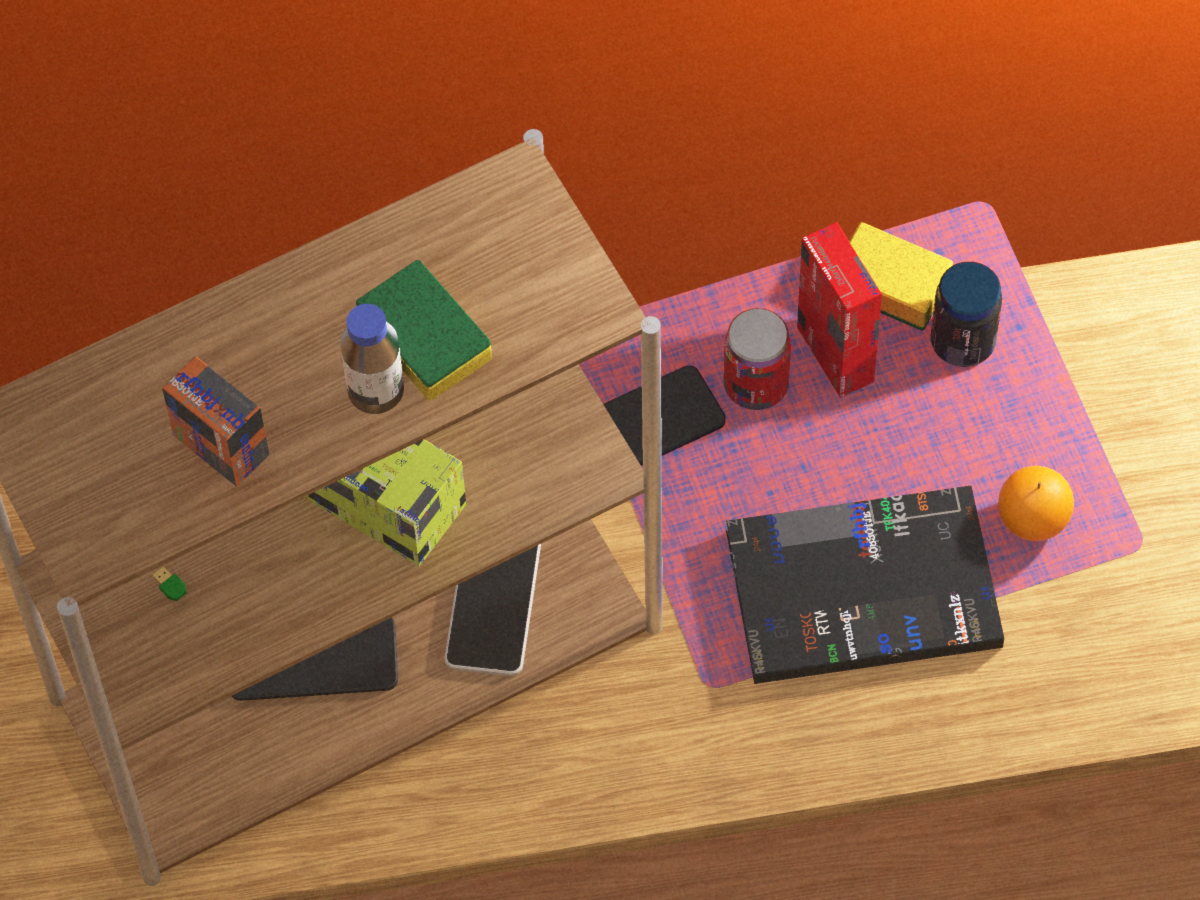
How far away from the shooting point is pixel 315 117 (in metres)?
4.065

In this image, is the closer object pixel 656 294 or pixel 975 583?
pixel 975 583

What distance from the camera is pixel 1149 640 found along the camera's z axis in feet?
12.230

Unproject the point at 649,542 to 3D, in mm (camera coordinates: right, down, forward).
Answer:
(43, 80, 3569)

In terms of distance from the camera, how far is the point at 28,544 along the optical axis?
3791 mm

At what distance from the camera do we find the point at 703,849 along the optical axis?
4.494 m

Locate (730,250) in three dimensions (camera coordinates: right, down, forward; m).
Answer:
(0.141, -0.215, 4.437)

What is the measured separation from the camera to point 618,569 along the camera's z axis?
376.1cm

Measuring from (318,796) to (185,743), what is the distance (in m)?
0.130

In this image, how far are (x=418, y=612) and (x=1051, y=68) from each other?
0.952m

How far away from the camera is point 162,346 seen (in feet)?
10.612

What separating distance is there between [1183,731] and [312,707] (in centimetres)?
78.3

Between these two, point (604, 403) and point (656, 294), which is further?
point (656, 294)

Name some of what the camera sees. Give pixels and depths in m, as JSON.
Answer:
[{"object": "box", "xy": [216, 421], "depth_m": 3.113}]

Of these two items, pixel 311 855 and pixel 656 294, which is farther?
pixel 656 294

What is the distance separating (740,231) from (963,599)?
2.604 feet

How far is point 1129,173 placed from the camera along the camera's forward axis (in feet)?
14.542

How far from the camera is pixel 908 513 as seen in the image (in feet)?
12.356
